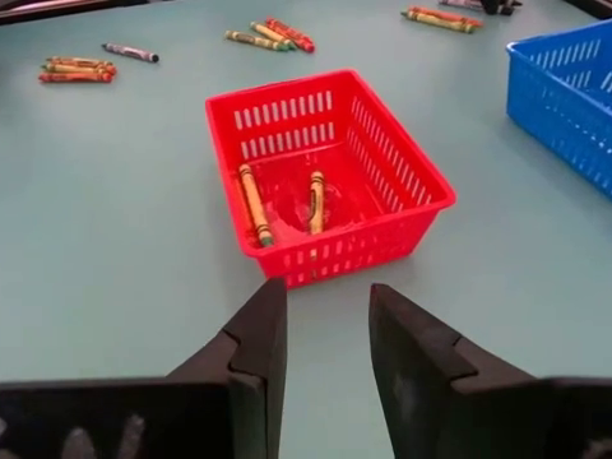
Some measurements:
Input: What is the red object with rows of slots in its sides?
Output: It is a small open basket.
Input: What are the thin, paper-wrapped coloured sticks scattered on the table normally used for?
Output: They are normally used for drawing and colouring.
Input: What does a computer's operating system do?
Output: It manages the computer's hardware and lets other programs run on it.
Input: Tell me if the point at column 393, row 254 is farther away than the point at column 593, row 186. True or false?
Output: False.
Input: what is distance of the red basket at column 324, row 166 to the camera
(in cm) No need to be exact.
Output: 32 cm.
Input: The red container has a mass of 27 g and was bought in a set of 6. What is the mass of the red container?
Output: 27 g
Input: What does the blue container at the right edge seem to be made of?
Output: Plastic
